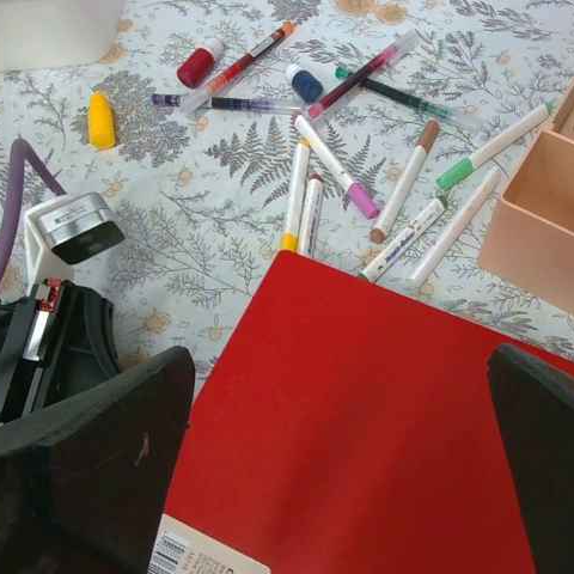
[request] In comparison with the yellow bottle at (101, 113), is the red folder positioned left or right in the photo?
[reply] right
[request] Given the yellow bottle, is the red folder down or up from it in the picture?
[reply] down
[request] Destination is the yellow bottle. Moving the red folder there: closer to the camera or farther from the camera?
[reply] farther
